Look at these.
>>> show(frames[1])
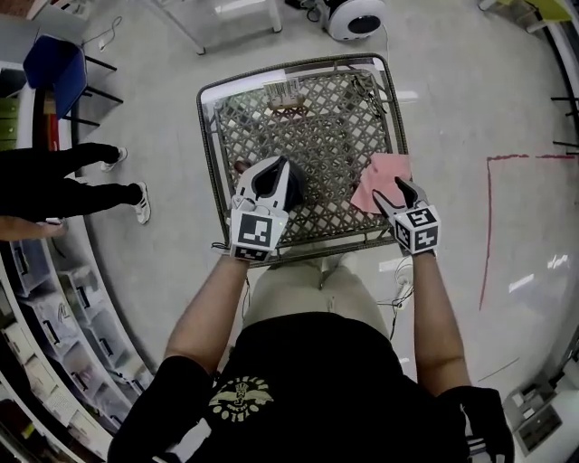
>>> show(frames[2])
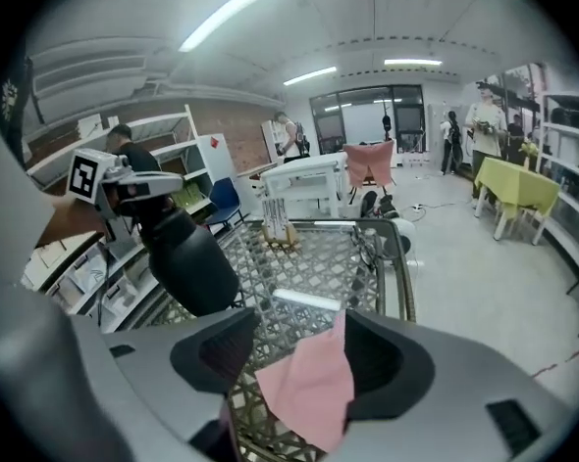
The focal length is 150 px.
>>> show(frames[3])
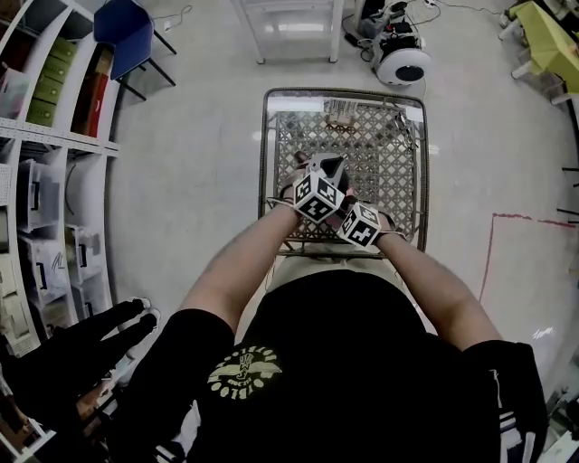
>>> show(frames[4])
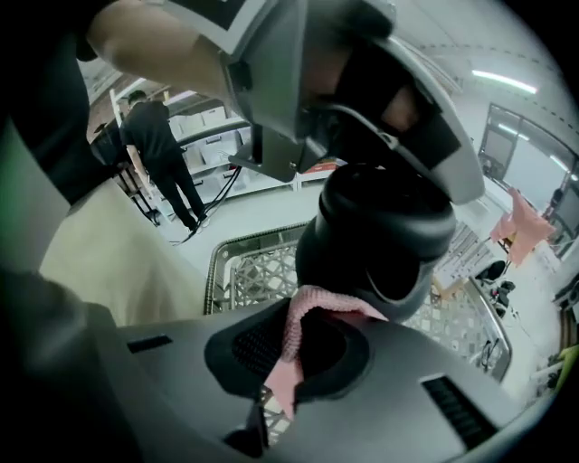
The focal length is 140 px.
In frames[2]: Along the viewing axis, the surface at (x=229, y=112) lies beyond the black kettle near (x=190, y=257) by 2556 mm.
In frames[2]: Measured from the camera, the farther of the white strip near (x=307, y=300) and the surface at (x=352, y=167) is the surface at (x=352, y=167).
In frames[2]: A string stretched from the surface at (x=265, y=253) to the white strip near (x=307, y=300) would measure 213 mm.
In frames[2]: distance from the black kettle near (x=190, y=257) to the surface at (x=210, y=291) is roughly 75 mm
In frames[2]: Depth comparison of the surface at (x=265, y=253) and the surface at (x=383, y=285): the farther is the surface at (x=265, y=253).
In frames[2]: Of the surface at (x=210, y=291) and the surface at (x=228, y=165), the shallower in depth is the surface at (x=210, y=291).
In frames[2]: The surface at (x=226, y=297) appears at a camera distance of 271 mm.
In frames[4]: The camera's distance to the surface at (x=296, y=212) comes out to 1616 mm.
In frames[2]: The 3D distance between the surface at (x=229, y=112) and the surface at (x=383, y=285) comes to 4110 mm.
